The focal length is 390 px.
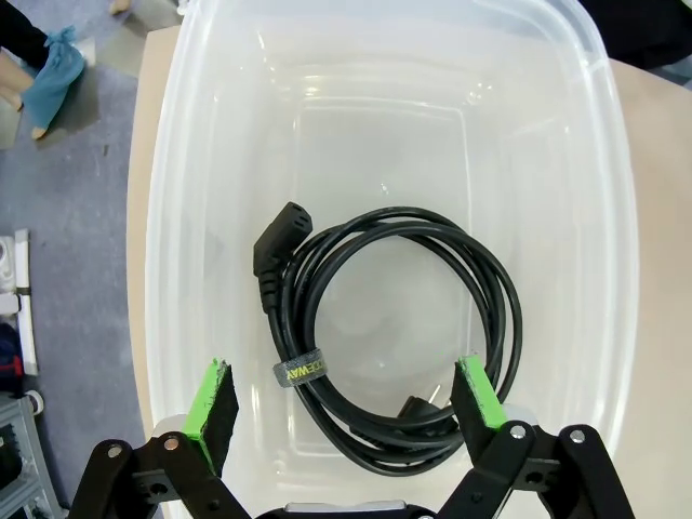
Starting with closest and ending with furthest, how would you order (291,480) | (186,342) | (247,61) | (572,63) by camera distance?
1. (186,342)
2. (572,63)
3. (247,61)
4. (291,480)

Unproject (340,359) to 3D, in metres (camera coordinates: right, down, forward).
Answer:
(-0.002, 0.060, 0.253)

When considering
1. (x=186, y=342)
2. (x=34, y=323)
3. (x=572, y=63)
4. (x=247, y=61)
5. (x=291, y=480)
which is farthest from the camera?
(x=34, y=323)

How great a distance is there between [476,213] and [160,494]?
0.246 metres

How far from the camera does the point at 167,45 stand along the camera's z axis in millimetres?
249

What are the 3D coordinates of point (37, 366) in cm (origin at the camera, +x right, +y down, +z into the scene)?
(-105.6, 33.9, 102.5)

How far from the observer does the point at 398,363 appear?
256 millimetres

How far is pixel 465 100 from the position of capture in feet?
0.842

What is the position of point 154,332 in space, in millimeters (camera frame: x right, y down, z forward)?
(-68, 23, 129)

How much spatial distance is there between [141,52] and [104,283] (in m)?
0.801

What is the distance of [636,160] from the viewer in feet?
0.930

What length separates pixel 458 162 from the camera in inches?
10.22

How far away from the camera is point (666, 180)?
0.942 feet

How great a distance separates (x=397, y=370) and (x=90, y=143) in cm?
129.5

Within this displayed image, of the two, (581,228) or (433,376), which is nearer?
(581,228)

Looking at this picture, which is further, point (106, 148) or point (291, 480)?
point (106, 148)

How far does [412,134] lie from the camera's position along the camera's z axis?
257mm

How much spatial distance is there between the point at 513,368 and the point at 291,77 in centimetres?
23.7

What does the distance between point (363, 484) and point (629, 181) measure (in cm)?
25.8

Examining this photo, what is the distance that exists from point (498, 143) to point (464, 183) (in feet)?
0.130

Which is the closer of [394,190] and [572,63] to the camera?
[572,63]

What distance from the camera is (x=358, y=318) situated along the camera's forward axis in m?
0.254

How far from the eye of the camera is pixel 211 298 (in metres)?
0.180
